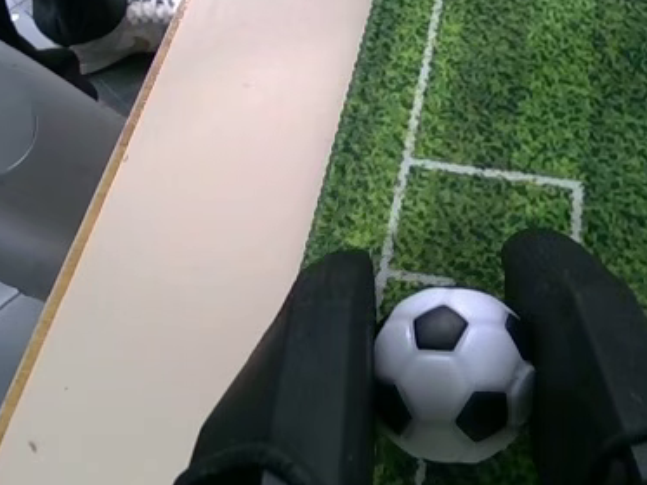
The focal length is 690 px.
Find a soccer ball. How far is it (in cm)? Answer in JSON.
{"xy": [455, 371], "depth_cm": 7.5}
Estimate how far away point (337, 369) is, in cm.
6.7
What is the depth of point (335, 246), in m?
0.110
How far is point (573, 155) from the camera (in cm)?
11.8
